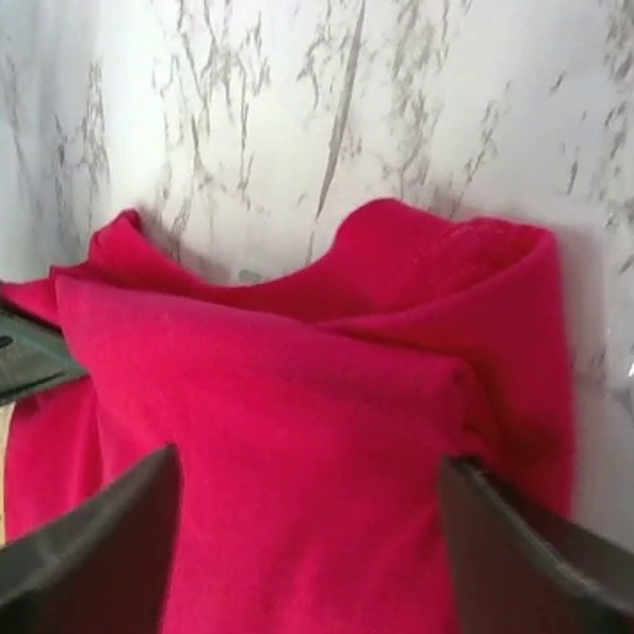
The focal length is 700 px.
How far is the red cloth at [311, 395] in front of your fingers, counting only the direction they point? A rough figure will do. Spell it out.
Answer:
Nineteen millimetres.
